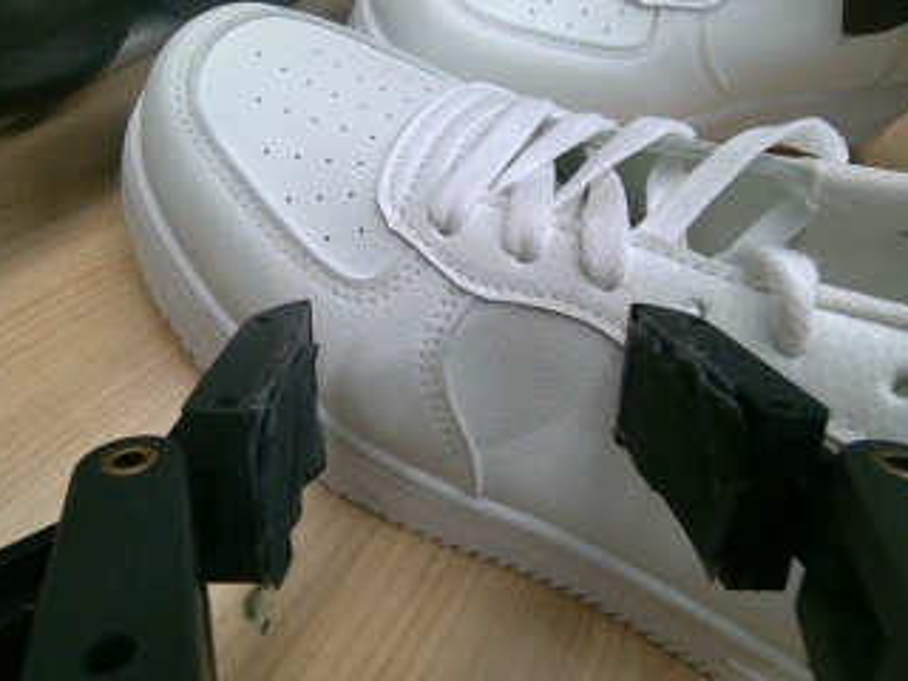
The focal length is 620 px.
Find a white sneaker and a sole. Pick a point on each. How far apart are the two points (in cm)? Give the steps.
White sneaker: pixel (339, 185), depth ≈ 13.3 cm
Sole: pixel (478, 526), depth ≈ 14.5 cm
Difference across the image ≈ 8.3 cm
Depth difference = 14.5 - 13.3 = 1.2 cm
Distance = √(difference across the image² + depth difference²) = √(8.3² + 1.2²) = 8.4 cm
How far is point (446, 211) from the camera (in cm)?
12.3
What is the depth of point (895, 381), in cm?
9.8
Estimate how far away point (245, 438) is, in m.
0.07
